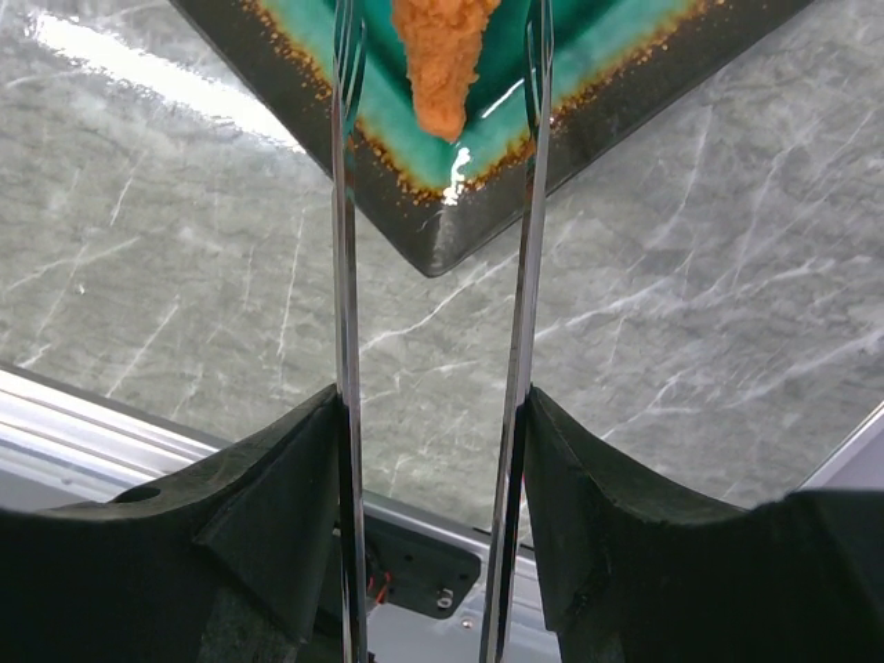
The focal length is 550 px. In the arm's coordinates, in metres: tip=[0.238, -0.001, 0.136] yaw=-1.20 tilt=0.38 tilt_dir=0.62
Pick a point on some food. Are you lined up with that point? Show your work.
Food: pixel (439, 31)
Where the gripper would land: (465, 259)
Offset right in the image ~ -0.008 m
Offset up in the image ~ 0.089 m
Image right, in the arm's axes = (cos(yaw), sin(yaw)) = (cos(-1.20), sin(-1.20)) = (0.362, -0.932)
Image up, in the arm's axes = (-sin(yaw), cos(yaw)) = (0.932, 0.362)
Move = offset right * image right + offset up * image up = -0.008 * (0.362, -0.932) + 0.089 * (0.932, 0.362) = (0.080, 0.040) m
Goal = tip + move = (0.238, -0.001) + (0.080, 0.040) = (0.318, 0.039) m
Distance to move = sqrt(0.080**2 + 0.040**2) = 0.089 m
Lined up (within 0.02 m)? 0.089 >= 0.02, so no
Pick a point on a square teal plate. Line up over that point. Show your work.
Square teal plate: pixel (437, 196)
Where the gripper would land: (465, 259)
Offset right in the image ~ -0.014 m
Offset up in the image ~ 0.026 m
Image right, in the arm's axes = (cos(yaw), sin(yaw)) = (cos(-1.20), sin(-1.20)) = (0.362, -0.932)
Image up, in the arm's axes = (-sin(yaw), cos(yaw)) = (0.932, 0.362)
Move = offset right * image right + offset up * image up = -0.014 * (0.362, -0.932) + 0.026 * (0.932, 0.362) = (0.019, 0.022) m
Goal = tip + move = (0.238, -0.001) + (0.019, 0.022) = (0.257, 0.021) m
Distance to move = sqrt(0.019**2 + 0.022**2) = 0.029 m
Lined up to begin with (within 0.02 m)? 0.029 >= 0.02, so no
